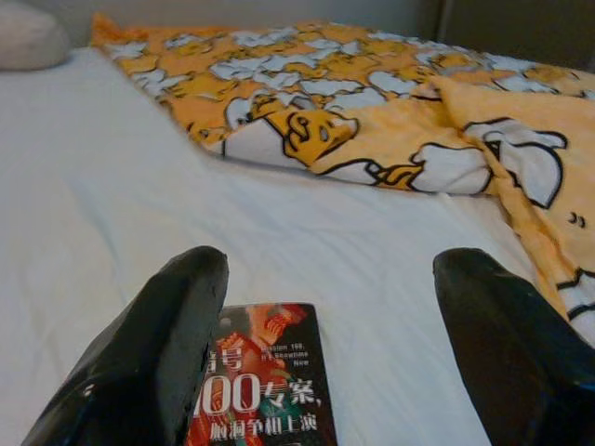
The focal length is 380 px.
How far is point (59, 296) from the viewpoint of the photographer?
30.1 cm

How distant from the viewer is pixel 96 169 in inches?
18.48

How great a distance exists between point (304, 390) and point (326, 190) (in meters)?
0.248

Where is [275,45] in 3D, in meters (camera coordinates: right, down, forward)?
(-0.062, -0.442, 0.945)

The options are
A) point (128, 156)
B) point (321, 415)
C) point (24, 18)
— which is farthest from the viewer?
point (24, 18)

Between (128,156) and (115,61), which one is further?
(115,61)

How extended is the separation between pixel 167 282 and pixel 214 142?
0.434m

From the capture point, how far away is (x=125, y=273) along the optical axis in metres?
0.324

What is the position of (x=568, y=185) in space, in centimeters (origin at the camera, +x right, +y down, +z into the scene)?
(27.4, -3.8, 38.4)

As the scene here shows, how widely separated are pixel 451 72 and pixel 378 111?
354mm

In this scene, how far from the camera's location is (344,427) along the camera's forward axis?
231 millimetres

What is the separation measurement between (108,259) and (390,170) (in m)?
0.310

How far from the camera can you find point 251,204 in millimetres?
415

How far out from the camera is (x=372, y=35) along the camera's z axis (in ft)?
3.378

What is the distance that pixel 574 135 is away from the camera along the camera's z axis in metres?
0.418

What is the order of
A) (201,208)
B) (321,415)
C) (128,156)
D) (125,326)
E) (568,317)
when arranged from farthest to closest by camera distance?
(128,156) > (201,208) > (568,317) > (321,415) > (125,326)

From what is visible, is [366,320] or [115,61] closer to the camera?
[366,320]

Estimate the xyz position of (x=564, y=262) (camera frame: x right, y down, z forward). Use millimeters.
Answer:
(222, 34, 315)

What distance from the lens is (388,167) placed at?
1.447 ft

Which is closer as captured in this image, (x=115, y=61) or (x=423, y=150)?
(x=423, y=150)

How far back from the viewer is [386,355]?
0.272m

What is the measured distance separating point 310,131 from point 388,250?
181 millimetres
